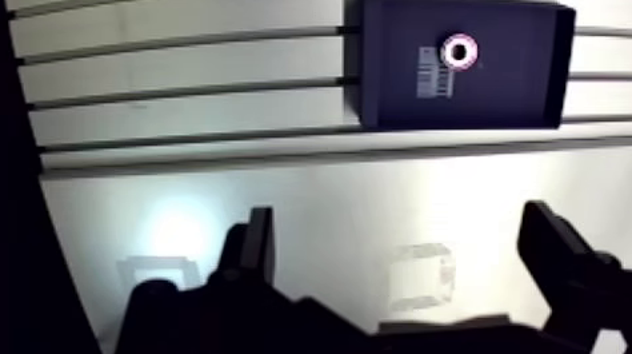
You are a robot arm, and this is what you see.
the surface at (386, 206) depth estimate (inches)	21.3
the surface at (116, 154) camera range (inches)	20.0
distance from camera to the surface at (522, 193) (inches)	21.3
direct distance the surface at (420, 255)–the surface at (195, 183) (inches)	10.3
Euclidean the surface at (116, 154)–the surface at (522, 193) (inches)	17.4
